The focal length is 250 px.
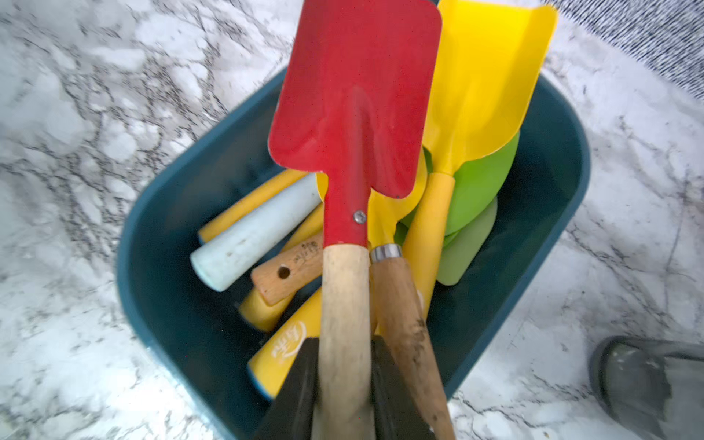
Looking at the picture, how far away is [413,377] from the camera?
0.098 metres

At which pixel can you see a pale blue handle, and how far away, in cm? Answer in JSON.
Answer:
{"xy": [259, 233], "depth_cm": 13.8}

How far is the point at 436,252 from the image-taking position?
14.1 cm

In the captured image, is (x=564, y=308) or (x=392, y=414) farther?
(x=564, y=308)

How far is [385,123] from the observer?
0.115 meters

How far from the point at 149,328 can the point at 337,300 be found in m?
0.087

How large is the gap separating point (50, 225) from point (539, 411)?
1.210 ft

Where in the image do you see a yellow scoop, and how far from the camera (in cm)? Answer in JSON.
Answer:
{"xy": [491, 77], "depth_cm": 15.5}

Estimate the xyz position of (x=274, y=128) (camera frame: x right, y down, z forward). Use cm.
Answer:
(-2.9, -3.4, 10.5)

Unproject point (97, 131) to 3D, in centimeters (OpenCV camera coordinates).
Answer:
(-18.7, -5.8, 18.8)

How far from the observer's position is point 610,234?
0.214 metres

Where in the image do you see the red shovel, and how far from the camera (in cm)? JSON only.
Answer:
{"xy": [348, 214], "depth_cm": 9.3}

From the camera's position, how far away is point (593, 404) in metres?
0.184

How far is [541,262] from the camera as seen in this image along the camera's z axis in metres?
0.131

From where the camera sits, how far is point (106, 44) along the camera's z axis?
203 mm

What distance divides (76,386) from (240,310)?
4.55 inches

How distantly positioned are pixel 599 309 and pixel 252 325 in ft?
0.876

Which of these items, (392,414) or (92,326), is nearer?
(392,414)

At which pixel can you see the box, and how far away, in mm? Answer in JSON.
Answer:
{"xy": [560, 182], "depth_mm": 156}

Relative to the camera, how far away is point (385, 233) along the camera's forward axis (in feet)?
0.470

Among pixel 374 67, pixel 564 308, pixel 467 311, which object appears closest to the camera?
pixel 374 67
